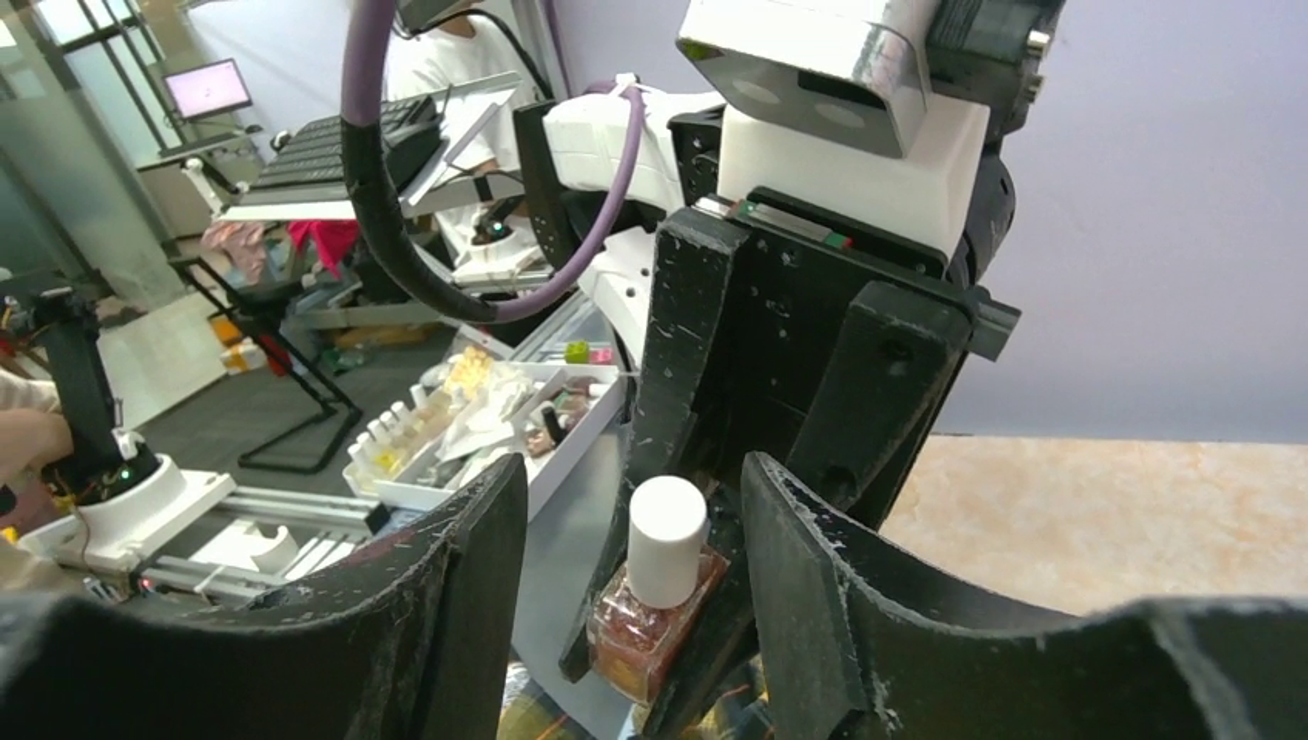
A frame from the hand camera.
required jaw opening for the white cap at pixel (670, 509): 0.015 m
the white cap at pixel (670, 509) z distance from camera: 0.133 m
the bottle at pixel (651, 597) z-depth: 0.148 m
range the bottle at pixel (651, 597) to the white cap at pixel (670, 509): 0.027 m
